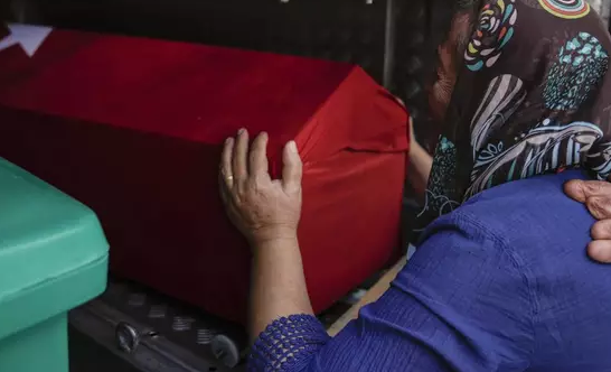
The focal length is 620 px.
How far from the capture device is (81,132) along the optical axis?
4.02 feet

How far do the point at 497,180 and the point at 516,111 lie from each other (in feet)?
0.35

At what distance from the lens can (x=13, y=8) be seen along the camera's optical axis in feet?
7.63

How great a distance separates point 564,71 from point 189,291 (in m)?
0.77

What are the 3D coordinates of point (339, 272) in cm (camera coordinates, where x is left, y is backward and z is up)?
(-7, -120, -17)

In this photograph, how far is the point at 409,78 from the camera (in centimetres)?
156

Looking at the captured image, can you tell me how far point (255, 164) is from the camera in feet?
3.33

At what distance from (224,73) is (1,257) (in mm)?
660

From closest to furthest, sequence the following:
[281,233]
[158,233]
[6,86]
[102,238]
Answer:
[102,238], [281,233], [158,233], [6,86]

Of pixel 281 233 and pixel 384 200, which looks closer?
pixel 281 233

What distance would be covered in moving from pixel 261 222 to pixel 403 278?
11.5 inches

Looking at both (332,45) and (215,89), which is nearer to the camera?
(215,89)

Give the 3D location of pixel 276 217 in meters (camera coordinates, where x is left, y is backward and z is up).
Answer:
(0.05, -1.01, -0.05)

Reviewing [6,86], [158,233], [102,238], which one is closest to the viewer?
[102,238]

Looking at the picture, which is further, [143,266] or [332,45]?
[332,45]

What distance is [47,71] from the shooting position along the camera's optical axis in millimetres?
1393

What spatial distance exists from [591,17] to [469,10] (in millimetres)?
178

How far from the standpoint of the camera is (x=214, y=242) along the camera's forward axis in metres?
1.12

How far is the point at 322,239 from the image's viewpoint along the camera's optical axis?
1123 mm

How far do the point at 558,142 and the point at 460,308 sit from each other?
0.29 metres

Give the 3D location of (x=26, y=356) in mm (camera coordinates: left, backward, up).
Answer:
(315, -713, -193)

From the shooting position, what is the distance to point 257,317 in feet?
3.18

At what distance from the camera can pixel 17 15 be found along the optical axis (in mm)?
2337
